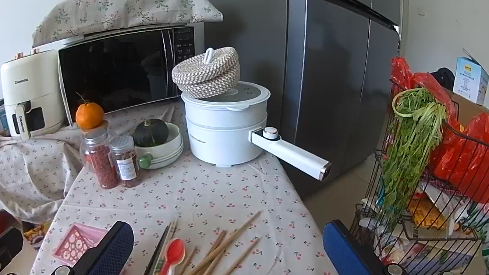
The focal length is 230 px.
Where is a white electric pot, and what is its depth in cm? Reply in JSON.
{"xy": [227, 130], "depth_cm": 53.7}
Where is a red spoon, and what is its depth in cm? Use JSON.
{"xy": [176, 248], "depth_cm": 37.2}
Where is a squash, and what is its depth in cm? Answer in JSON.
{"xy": [151, 132], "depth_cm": 57.5}
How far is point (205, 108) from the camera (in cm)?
51.3
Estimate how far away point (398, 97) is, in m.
0.269
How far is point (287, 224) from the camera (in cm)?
43.6
